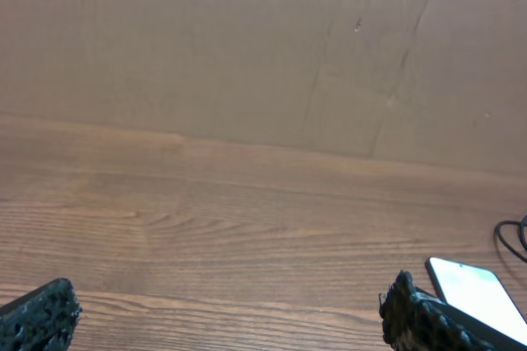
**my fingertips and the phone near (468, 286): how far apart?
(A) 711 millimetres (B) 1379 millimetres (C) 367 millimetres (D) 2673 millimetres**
(C) 367 millimetres

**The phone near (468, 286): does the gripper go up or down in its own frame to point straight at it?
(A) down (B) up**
(A) down

